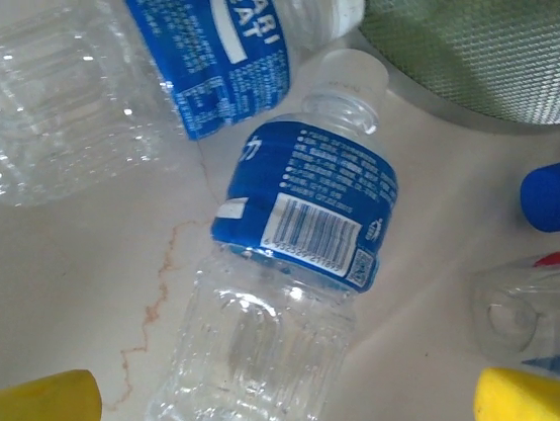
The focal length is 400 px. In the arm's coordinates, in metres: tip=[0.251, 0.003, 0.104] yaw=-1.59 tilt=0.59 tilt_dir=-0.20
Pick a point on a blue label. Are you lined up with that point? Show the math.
Blue label: pixel (219, 51)
Going straight down, the gripper lands at: (270, 360)
Gap right in the picture ≈ -0.017 m
Gap up in the picture ≈ 0.104 m
Picture right, in the arm's axes = (cos(yaw), sin(yaw)) = (cos(-1.59), sin(-1.59)) = (-0.019, -1.000)
Picture up, in the arm's axes = (-sin(yaw), cos(yaw)) = (1.000, -0.019)
Move = gap right × picture right + gap up × picture up = -0.017 × (-0.019, -1.000) + 0.104 × (1.000, -0.019) = (0.104, 0.015) m
New position = tip + move = (0.251, 0.003) + (0.104, 0.015) = (0.355, 0.018) m
Distance to move = √(0.104² + 0.015²) = 0.105 m
Lined up (within 0.02 m)? 0.105 ≥ 0.02, so no
